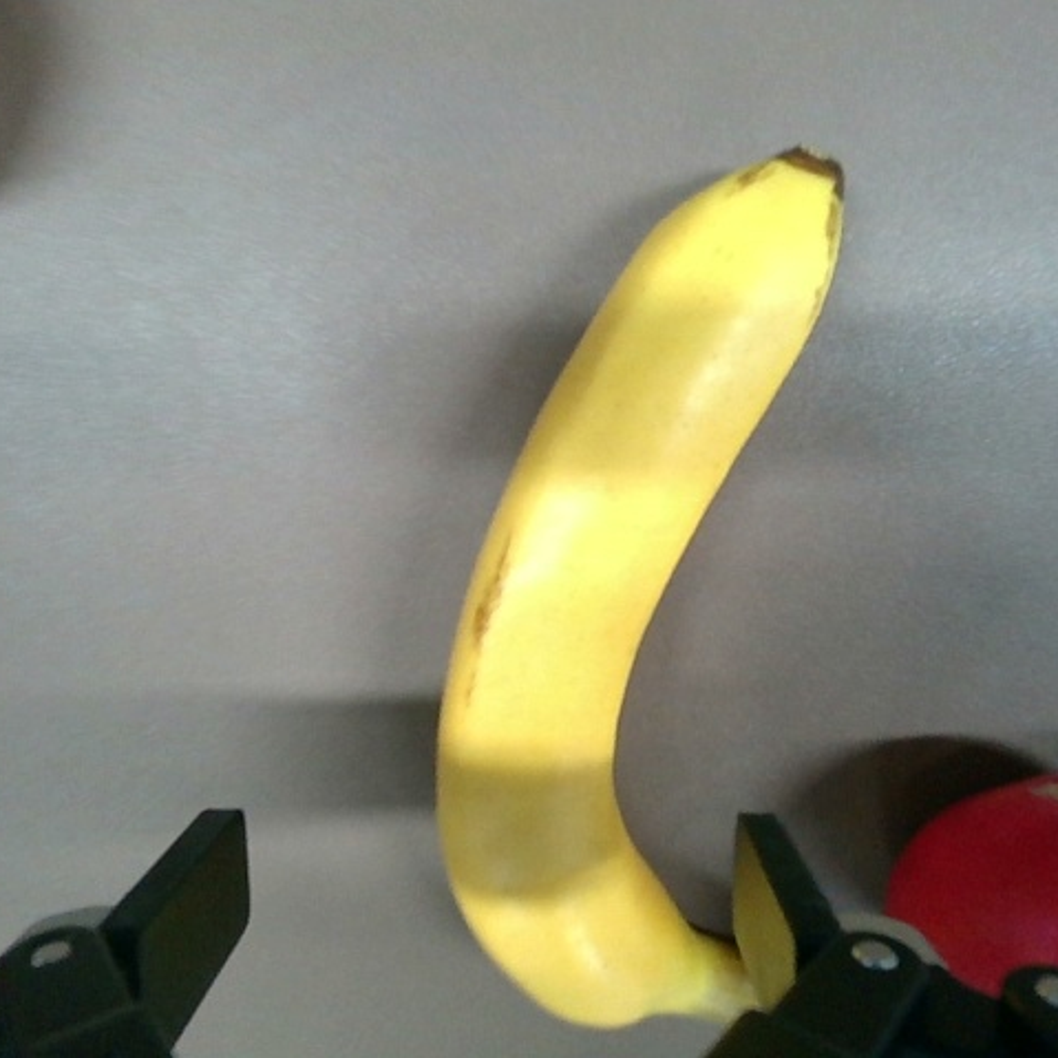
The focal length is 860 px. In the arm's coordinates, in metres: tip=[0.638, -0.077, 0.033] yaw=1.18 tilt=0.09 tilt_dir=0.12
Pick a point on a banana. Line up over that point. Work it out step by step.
Banana: at (685, 352)
Where the gripper would land: (490, 855)
Gap right in the picture ≈ 0.036 m
Gap up in the picture ≈ 0.095 m
Picture right, in the arm's axes = (cos(yaw), sin(yaw)) = (cos(1.18), sin(1.18)) = (0.381, 0.925)
Picture up, in the arm's axes = (-sin(yaw), cos(yaw)) = (-0.925, 0.381)
Move = gap right × picture right + gap up × picture up = 0.036 × (0.381, 0.925) + 0.095 × (-0.925, 0.381) = (-0.074, 0.069) m
New position = tip + move = (0.638, -0.077) + (-0.074, 0.069) = (0.564, -0.008) m
Length of the move = √((-0.074)² + 0.069²) = 0.101 m
Lined up already (within 0.02 m)? 0.101 ≥ 0.02, so no
